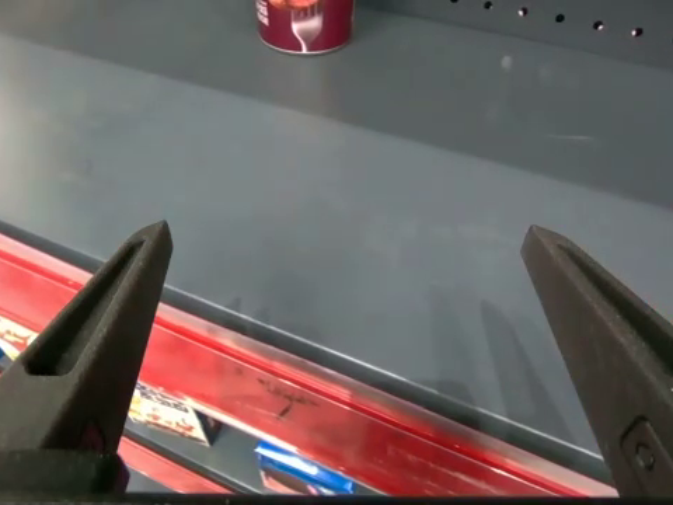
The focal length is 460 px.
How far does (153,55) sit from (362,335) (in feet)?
0.84

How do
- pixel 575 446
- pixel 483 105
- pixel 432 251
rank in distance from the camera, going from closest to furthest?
pixel 575 446, pixel 432 251, pixel 483 105

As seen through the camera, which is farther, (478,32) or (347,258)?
(478,32)

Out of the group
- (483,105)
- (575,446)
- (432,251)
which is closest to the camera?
(575,446)

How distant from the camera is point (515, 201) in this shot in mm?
241

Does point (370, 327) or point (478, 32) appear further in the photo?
point (478, 32)

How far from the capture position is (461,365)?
0.18 metres

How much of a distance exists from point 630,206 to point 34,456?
10.61 inches

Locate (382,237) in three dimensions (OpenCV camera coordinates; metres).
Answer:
(0.022, -0.007, 0.222)

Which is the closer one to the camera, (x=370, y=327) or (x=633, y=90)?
(x=370, y=327)

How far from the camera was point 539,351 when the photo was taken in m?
0.19

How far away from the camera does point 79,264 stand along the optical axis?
0.21 meters

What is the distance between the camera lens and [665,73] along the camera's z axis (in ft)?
1.05

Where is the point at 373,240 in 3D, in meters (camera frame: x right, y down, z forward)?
(0.017, -0.006, 0.220)

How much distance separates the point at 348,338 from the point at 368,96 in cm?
17.3

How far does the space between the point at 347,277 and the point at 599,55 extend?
0.28 metres

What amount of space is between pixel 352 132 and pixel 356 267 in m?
0.10

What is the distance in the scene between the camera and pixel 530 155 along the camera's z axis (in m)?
0.26

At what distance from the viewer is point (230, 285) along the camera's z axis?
0.20m

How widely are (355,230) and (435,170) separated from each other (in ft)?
0.21

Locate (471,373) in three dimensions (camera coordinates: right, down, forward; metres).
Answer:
(0.052, 0.047, 0.180)

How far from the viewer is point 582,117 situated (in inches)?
11.32

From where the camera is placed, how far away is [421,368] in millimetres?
181
